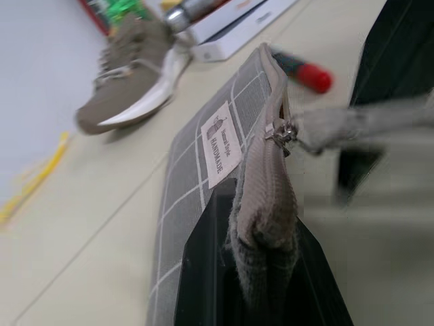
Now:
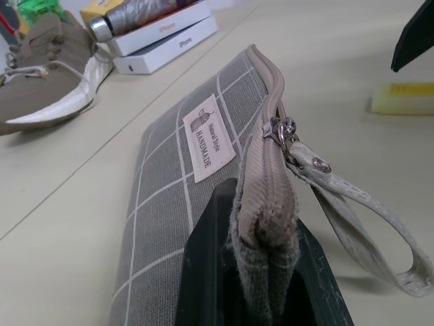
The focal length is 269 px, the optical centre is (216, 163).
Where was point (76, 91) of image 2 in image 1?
[156, 87]
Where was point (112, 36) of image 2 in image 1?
[189, 23]
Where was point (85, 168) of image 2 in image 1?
[161, 168]
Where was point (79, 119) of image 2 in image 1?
[161, 113]
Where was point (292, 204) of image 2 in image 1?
on the gripper
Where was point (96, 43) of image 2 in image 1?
[173, 35]
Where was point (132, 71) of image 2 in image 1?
[208, 59]
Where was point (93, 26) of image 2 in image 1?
[170, 18]
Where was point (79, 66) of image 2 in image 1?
[158, 61]
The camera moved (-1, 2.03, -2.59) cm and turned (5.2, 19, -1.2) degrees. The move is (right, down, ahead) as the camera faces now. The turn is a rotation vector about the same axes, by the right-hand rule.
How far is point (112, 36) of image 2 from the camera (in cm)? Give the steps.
Same point in image 1: (189, 23)
Lens distortion: small
With the camera's turn undone = (189, 23) rotated by (-5.2, -19, 1.2) degrees = (99, 40)
Shift in x = 99 − 112 = -13 px
Pixels from centre = 99 − 216 = -117 px
Depth = (focal length × move right − pixels from centre × move ahead) / shift = (269 × (-1) − (-117) × (-2.59)) / (-13) = (-269 − 303.03) / (-13) = -572.03 / (-13) = 44.0 cm
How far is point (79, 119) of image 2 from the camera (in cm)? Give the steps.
Same point in image 1: (161, 113)
Lens distortion: small
With the camera's turn undone = (161, 113) rotated by (-5.2, -19, 1.2) degrees = (60, 131)
Shift in x = 60 − 79 = -19 px
Pixels from centre = 60 − 216 = -156 px
Depth = (focal length × move right − pixels from centre × move ahead) / shift = (269 × (-1) − (-156) × (-2.59)) / (-19) = (-269 − 404.04) / (-19) = -673.04 / (-19) = 35.4 cm
